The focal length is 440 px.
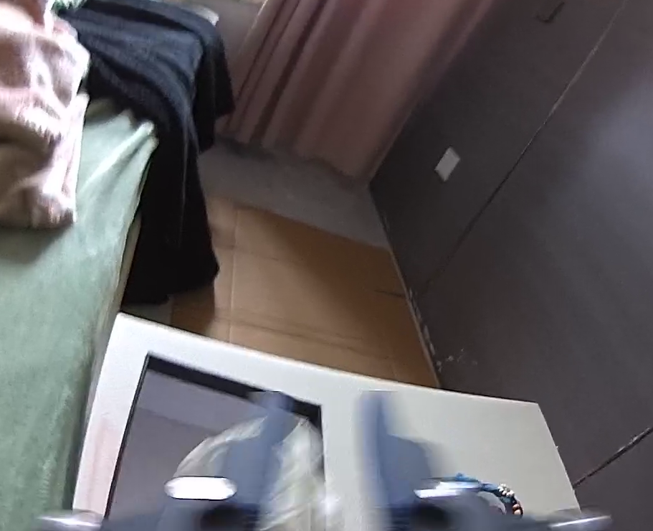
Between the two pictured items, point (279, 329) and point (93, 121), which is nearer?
point (93, 121)

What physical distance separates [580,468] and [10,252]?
0.89 meters

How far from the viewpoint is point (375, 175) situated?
69.88 inches

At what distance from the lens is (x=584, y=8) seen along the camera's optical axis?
901 millimetres

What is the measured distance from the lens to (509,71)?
3.798 ft

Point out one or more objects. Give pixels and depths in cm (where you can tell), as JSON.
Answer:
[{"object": "dark panelled wall", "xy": [641, 222], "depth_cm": 68.6}, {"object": "black throw", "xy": [168, 79], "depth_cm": 58.8}, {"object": "black open box", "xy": [201, 431]}, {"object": "white table", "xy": [461, 438], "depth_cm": 35.5}, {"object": "white gauzy pouch", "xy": [283, 484]}]

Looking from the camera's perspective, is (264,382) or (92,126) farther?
(92,126)

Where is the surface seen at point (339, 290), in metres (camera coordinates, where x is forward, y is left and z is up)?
(1.207, -0.035, -0.068)

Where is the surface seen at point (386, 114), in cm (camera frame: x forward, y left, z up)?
(153.4, -21.9, 55.1)

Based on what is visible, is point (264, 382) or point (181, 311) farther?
point (181, 311)

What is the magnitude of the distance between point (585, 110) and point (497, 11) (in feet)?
2.14

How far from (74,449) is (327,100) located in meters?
1.46

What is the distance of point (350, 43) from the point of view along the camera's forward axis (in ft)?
4.47

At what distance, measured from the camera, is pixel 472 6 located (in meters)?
1.30

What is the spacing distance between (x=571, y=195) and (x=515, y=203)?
0.585 ft

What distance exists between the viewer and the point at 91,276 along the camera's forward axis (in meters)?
0.31

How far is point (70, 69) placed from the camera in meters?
0.40

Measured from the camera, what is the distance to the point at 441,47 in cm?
140.3
